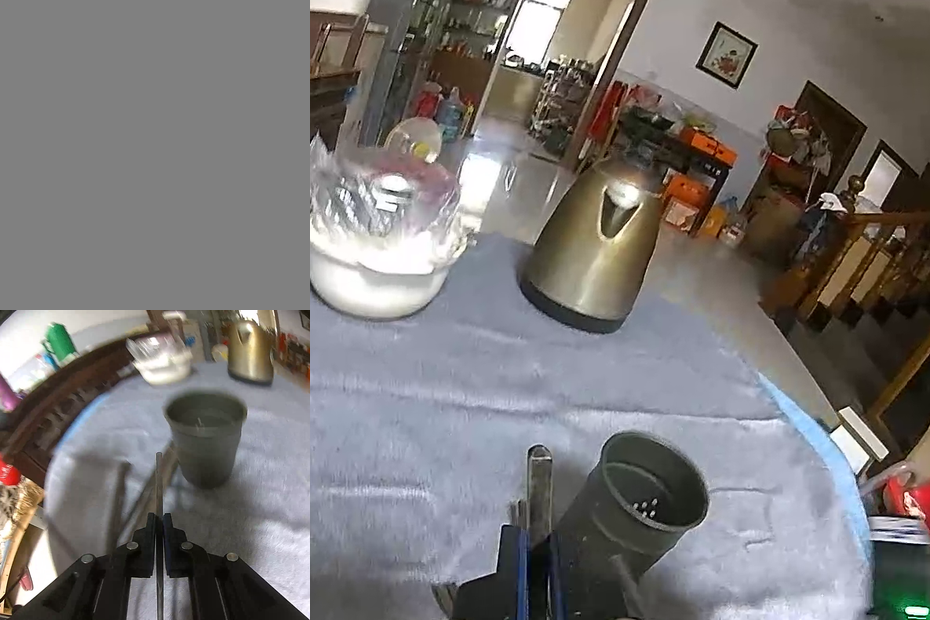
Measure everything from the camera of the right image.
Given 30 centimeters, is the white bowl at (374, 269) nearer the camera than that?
no
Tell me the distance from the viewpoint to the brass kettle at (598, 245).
approx. 61 centimeters
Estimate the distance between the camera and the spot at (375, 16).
approx. 212 centimeters
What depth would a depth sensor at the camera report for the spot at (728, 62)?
approx. 433 centimeters
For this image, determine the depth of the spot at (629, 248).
approx. 62 centimeters
